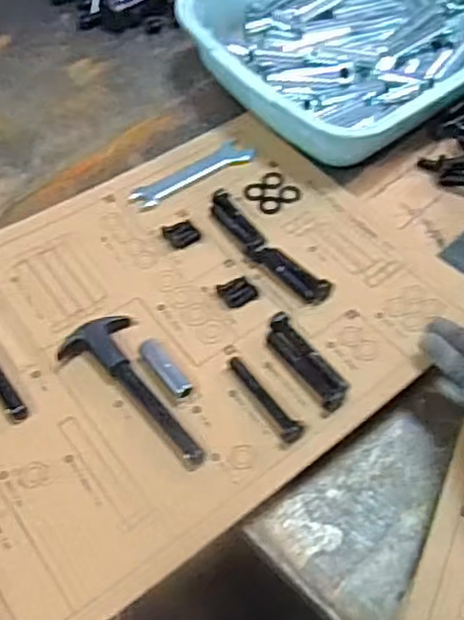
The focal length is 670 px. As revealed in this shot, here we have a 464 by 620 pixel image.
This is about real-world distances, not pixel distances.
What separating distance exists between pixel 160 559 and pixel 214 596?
0.231m

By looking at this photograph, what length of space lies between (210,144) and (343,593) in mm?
396

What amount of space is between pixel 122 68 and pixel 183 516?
1.468ft

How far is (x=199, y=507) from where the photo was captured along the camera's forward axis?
412 mm

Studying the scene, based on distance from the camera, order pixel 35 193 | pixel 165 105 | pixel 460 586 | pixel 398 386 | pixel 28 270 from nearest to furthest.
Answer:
pixel 460 586 < pixel 398 386 < pixel 28 270 < pixel 35 193 < pixel 165 105

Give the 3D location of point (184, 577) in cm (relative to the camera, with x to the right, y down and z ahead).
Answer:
(-4.2, 24.1, 59.4)

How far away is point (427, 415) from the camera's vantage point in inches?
18.42

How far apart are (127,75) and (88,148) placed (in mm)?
98

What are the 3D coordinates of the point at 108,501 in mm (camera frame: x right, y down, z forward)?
(-76, 120, 421)

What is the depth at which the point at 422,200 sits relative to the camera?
1.883ft

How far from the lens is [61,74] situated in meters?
0.674

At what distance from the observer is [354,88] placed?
61.5cm

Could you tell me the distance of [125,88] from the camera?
0.657m

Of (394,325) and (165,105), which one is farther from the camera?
(165,105)

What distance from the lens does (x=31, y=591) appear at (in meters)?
0.391

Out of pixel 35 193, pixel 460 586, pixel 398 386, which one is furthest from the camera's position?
pixel 35 193

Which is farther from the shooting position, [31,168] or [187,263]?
[31,168]

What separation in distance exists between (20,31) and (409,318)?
51.2 centimetres

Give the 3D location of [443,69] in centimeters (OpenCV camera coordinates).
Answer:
(19.8, -22.2, 62.7)

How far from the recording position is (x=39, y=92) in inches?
26.03

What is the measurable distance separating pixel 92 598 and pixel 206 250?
0.890 ft

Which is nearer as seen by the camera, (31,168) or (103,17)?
(31,168)

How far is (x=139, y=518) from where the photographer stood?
16.25 inches
